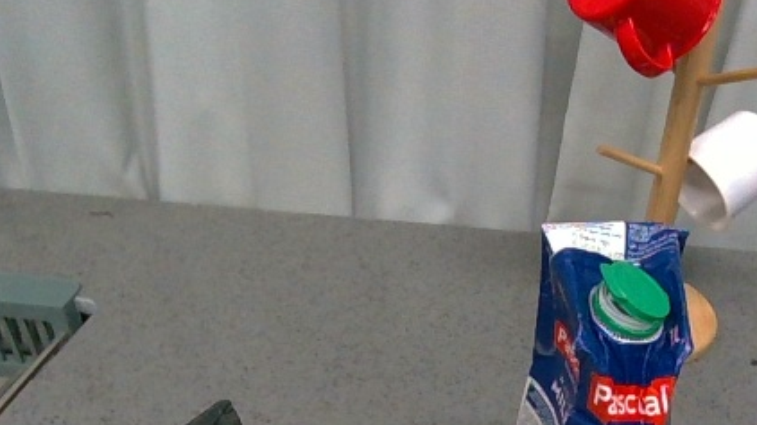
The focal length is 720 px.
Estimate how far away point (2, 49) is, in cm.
65.0
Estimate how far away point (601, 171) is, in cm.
67.6
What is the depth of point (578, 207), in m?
0.70
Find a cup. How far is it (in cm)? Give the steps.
Pixel: (739, 156)
Edge pixels: (698, 135), (756, 198)
Span in the image = √((756 - 698)² + (198 - 135)²) = 86 px
True span ≈ 6.4 cm
Distance from the camera = focal length × true span / span in the image = 720 × 6.4 / 86 = 53.6 cm
